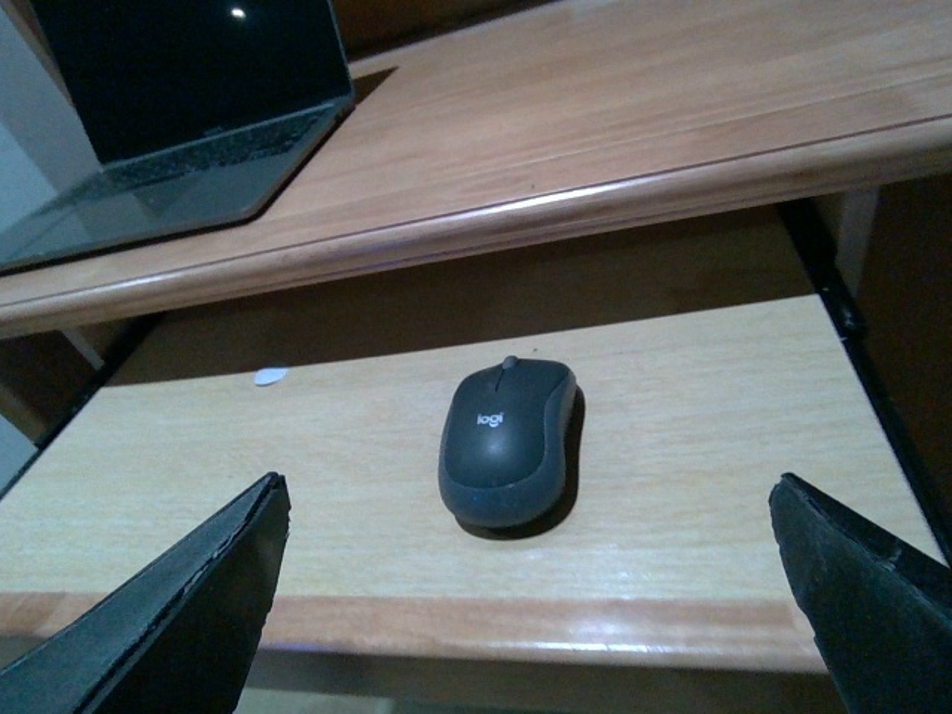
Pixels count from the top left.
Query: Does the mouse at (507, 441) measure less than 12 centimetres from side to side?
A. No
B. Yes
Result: B. Yes
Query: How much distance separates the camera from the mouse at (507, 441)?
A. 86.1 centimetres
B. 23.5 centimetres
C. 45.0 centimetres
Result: B. 23.5 centimetres
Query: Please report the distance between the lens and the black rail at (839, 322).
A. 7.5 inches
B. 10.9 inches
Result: B. 10.9 inches
